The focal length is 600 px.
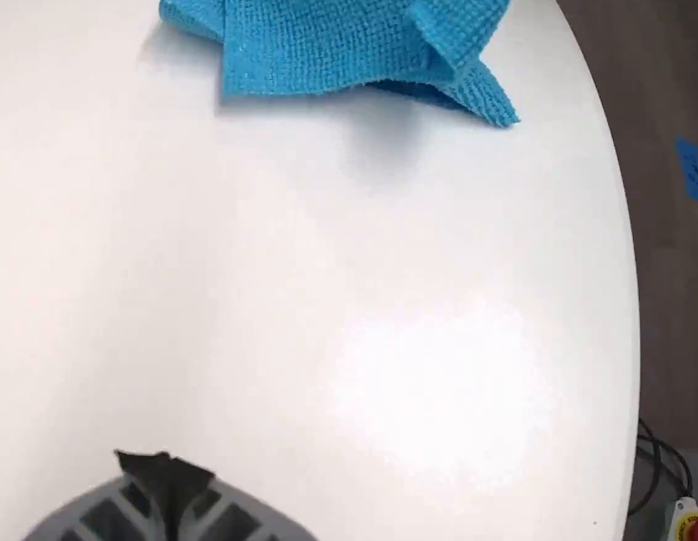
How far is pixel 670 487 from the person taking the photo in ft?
2.652

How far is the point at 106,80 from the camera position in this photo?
0.205m

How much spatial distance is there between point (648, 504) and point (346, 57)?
2.632ft

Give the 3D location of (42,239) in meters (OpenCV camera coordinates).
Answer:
(-0.091, -0.011, 0.169)

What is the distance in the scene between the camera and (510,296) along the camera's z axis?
0.172 metres

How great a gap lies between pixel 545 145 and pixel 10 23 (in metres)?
0.206

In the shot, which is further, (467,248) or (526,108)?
(526,108)

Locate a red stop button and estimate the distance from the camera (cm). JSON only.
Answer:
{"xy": [696, 535], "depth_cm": 71.8}

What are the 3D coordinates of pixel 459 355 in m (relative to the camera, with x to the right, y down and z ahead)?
(0.029, 0.021, 0.161)

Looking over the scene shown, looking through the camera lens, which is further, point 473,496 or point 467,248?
point 467,248

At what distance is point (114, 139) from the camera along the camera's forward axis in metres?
0.191

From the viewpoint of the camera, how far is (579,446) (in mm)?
152

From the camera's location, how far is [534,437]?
15.2 cm

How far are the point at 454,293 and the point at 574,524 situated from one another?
0.063 m

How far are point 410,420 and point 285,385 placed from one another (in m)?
0.032

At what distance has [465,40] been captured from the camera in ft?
0.532

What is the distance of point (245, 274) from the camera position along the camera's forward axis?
0.552ft

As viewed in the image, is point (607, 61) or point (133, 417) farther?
point (607, 61)
